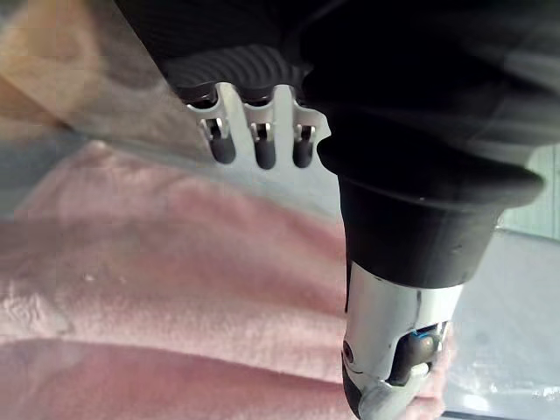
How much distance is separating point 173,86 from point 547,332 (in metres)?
0.41

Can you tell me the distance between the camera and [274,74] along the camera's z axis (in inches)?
3.80

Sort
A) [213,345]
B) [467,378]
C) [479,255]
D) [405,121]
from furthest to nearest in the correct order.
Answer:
[467,378] > [213,345] > [479,255] > [405,121]

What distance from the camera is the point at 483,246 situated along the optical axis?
0.07 meters

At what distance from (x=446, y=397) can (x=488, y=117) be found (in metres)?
0.31

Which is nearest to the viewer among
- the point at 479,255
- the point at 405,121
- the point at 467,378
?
the point at 405,121

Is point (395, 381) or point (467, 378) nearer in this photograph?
point (395, 381)

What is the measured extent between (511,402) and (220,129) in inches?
14.89

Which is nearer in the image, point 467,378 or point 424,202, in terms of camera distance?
point 424,202

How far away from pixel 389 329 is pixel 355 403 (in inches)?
1.78

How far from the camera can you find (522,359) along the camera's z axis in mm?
279

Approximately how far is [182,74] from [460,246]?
96mm

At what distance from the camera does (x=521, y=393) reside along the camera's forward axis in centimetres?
27.2

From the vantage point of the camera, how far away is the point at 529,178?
0.219 feet

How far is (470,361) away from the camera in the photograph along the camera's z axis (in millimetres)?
272

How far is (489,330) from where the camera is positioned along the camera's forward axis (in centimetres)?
28.1

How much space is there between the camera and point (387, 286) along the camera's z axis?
0.223ft

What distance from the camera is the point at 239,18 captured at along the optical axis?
70 millimetres

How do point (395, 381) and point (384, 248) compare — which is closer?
point (384, 248)

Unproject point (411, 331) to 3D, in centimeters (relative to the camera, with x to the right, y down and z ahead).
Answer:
(3.3, 3.0, 7.1)

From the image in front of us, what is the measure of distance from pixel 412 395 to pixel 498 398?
10.50 inches

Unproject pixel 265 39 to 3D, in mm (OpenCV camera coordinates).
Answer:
(-6, -50, 76)

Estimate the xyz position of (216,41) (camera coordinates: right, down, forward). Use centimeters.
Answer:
(-2.0, -5.0, 7.6)
